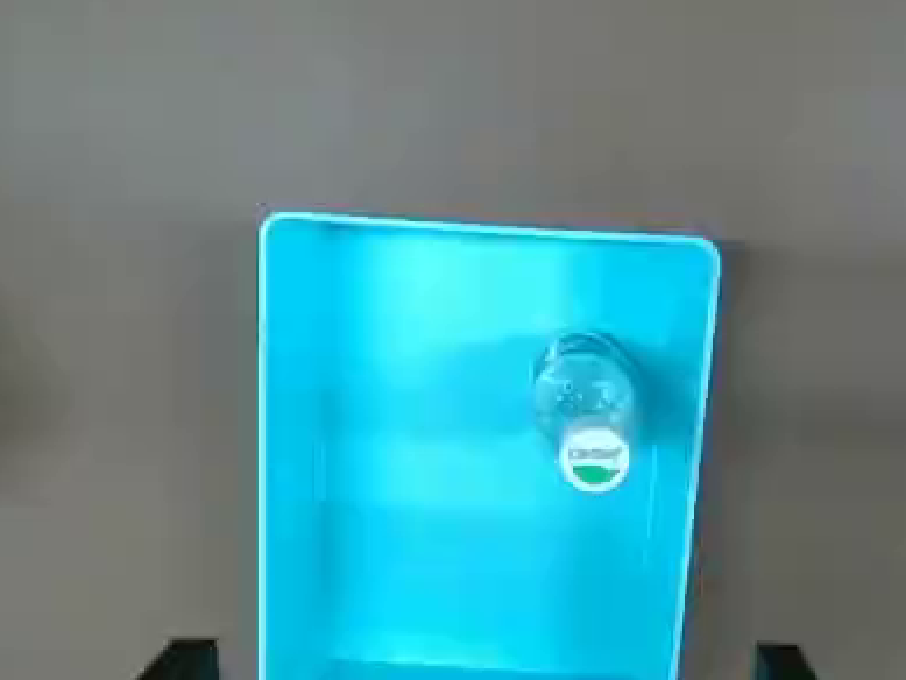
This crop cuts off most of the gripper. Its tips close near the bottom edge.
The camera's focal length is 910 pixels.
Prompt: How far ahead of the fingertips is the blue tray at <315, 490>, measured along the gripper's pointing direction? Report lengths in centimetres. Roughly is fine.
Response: around 42 centimetres

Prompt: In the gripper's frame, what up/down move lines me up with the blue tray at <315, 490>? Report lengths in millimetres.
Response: down 84 millimetres

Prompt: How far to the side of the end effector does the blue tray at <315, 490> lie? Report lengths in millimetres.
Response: left 143 millimetres

